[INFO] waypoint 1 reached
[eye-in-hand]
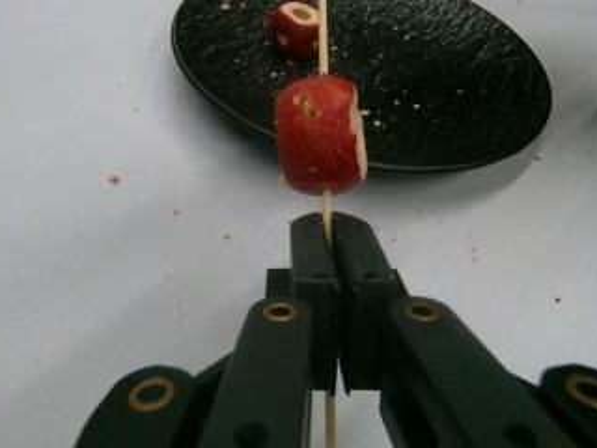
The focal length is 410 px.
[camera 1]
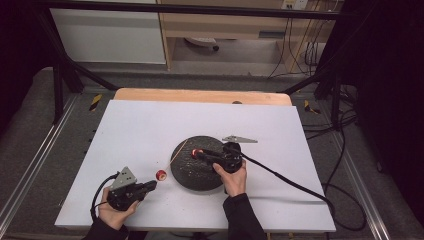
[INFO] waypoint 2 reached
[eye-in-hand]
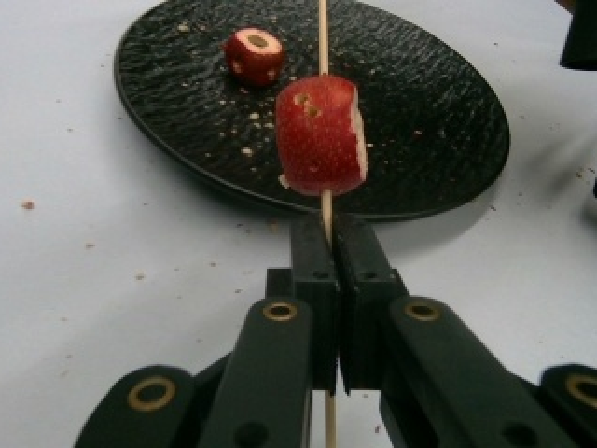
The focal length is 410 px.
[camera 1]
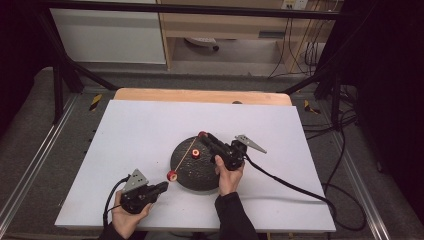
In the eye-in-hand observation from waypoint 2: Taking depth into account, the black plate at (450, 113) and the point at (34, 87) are 9 in apart.
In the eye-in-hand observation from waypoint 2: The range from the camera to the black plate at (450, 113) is 9 in.
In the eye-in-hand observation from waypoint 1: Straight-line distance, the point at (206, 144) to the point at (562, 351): 7 in.
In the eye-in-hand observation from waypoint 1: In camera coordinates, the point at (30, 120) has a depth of 7 in.
